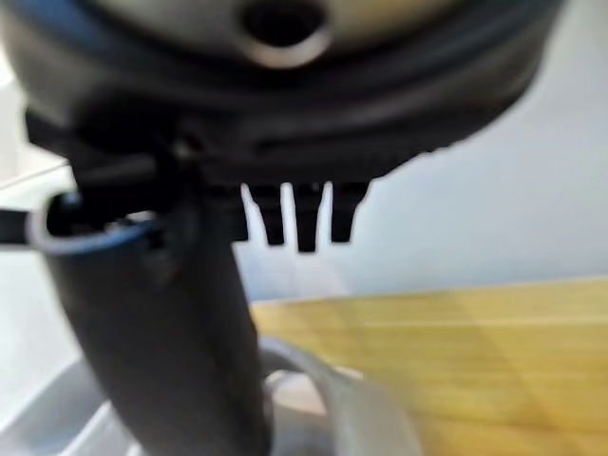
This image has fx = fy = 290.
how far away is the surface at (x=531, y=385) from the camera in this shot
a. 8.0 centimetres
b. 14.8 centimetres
b
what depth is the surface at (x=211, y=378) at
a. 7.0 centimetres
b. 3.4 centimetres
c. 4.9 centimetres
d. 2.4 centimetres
a
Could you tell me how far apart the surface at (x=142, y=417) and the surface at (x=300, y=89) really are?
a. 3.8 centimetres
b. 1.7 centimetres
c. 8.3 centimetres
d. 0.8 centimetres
c
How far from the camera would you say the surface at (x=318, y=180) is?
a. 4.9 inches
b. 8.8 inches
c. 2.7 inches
c
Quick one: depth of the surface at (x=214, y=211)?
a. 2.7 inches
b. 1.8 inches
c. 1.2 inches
a
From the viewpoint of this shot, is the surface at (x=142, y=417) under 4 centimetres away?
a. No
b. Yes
a
